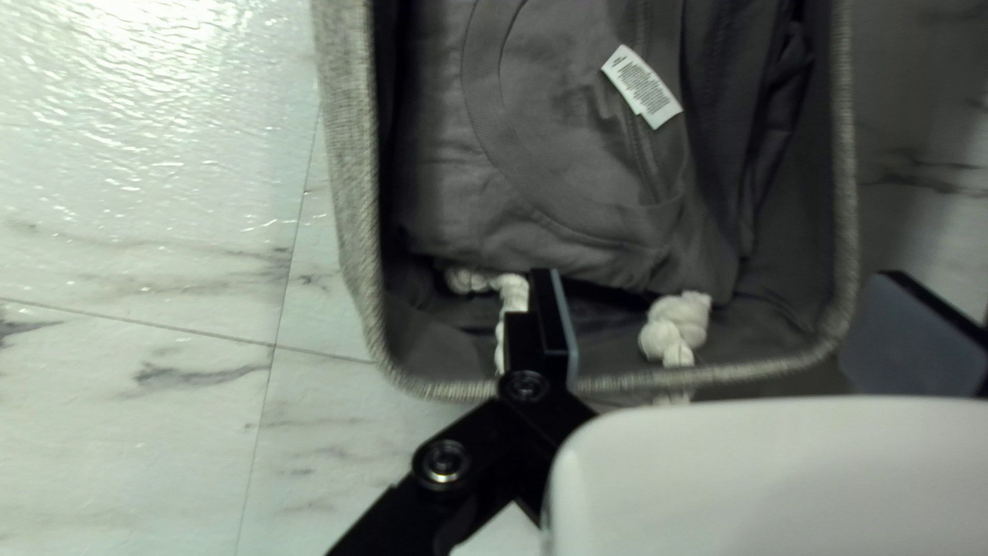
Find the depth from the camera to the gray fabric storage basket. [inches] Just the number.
9.6
